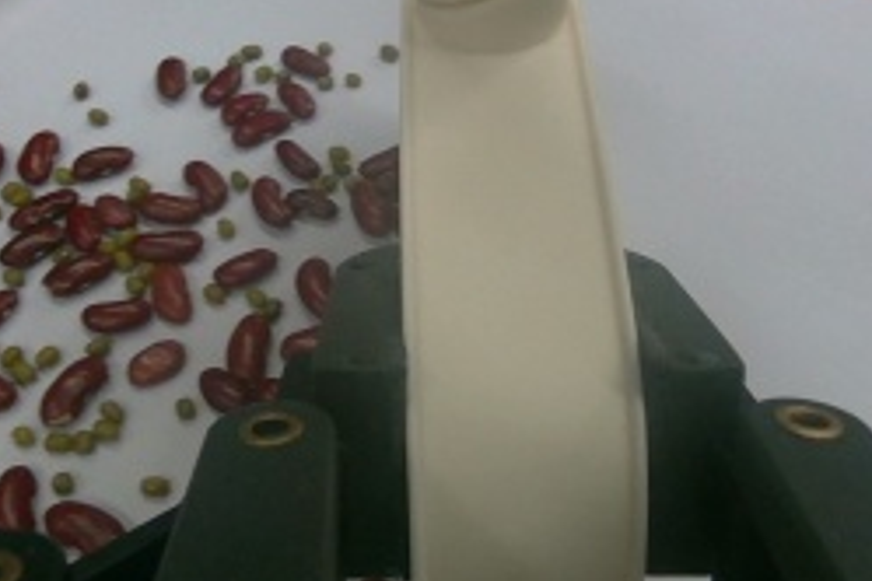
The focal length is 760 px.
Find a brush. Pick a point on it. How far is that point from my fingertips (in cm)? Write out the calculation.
Where the fingertips would meet: at (500, 362), depth: about 11.2 cm
Brush: at (513, 250), depth: about 8.7 cm
Ahead = object depth - fingertip depth = 8.7 - 11.2 = -2.5 cm
Right of the fingertips: about -0.1 cm
Down from the fingertips: about -1.4 cm
Straight-line distance = sqrt(ahead^2 + right^2 + down^2) = sqrt((-2.5)^2 + (-0.1)^2 + (-1.4)^2) = 2.9 cm
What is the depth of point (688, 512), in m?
0.081
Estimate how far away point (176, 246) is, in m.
0.180
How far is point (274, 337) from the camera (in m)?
0.172
